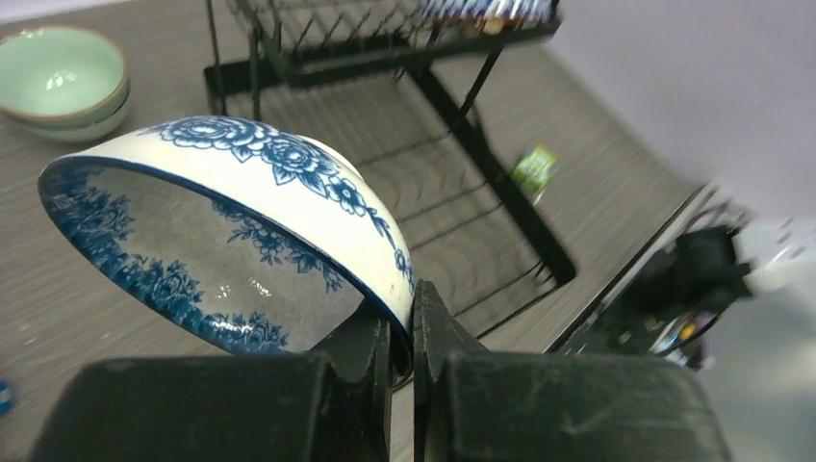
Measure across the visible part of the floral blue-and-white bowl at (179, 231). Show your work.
Physical span ≈ 11.1 cm
Edge pixels: (53, 221), (406, 249)
Span in pixels = √((406 - 53)² + (249 - 221)²) = 354 px
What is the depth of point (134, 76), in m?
0.505
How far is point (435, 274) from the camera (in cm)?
48.5
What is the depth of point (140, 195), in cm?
13.9
